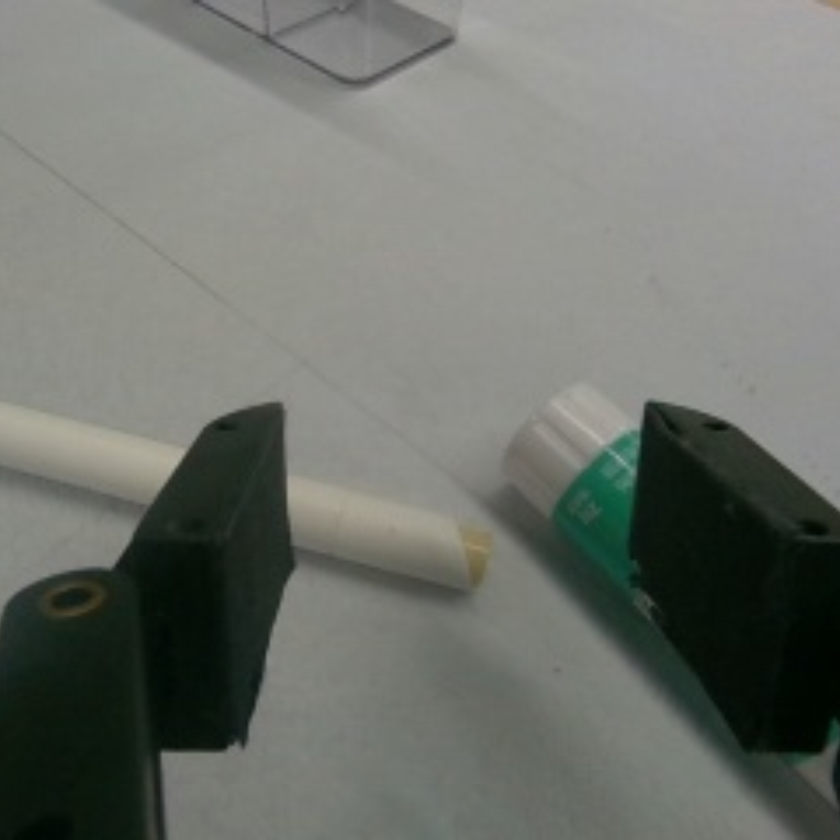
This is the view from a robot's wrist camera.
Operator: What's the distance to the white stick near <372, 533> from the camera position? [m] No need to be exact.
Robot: 0.14 m
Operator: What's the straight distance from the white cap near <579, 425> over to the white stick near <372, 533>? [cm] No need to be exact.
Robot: 4 cm
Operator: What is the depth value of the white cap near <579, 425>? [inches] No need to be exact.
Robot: 6 in
